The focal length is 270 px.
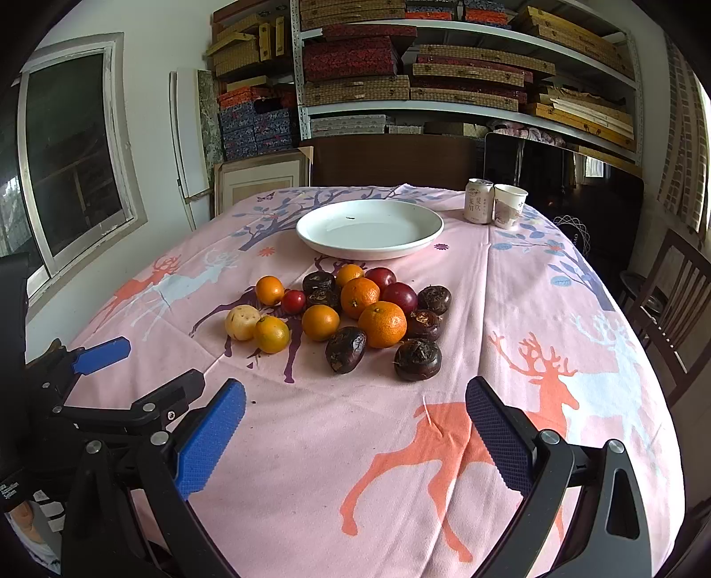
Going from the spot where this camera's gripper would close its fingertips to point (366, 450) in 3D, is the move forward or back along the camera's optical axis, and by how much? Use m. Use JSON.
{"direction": "forward", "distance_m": 0.051}

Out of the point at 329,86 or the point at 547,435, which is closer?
the point at 547,435

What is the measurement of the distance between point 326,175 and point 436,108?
2.174 feet

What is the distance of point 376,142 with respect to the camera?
1173mm

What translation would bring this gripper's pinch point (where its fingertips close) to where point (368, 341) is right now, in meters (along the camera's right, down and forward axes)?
(0.009, -0.001, 0.128)

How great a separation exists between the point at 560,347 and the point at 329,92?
1411 millimetres

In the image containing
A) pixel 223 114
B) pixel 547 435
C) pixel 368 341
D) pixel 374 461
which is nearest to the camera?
pixel 547 435

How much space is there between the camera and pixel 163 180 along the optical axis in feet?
3.607

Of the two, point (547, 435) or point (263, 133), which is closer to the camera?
point (547, 435)

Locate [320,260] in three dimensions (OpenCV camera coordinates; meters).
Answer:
(-0.058, -0.067, 0.422)

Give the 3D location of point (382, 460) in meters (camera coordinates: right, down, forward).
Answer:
(0.018, 0.112, 0.172)

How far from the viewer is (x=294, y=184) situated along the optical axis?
1.318 metres

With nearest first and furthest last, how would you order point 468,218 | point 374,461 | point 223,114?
point 374,461 < point 468,218 < point 223,114

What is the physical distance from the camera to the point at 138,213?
103.3cm

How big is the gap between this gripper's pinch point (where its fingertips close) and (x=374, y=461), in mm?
88

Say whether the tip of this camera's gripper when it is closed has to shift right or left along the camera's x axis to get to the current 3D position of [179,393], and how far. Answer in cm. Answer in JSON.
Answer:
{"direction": "left", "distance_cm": 9.6}

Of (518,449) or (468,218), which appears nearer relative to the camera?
(518,449)

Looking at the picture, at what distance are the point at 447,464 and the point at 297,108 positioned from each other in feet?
5.159

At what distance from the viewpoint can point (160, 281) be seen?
1.312 ft

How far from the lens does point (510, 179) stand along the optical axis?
1.007m

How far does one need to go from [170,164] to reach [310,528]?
1672mm

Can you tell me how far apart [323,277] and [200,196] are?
1529 millimetres

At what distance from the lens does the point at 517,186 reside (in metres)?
1.012

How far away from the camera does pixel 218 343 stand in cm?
28.5

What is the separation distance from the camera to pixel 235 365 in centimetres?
25.8

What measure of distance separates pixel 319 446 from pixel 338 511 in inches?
2.15

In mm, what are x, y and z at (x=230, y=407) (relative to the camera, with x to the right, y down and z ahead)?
(-50, 41, 94)
